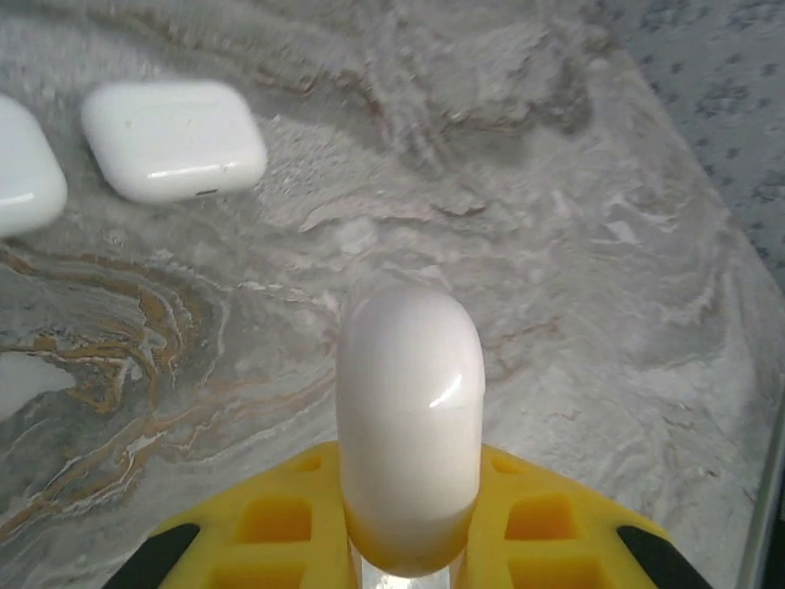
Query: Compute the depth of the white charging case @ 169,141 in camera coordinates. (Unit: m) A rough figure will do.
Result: Looks like 0.16 meters.
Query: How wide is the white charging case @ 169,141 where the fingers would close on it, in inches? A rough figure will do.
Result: I'd estimate 2 inches.
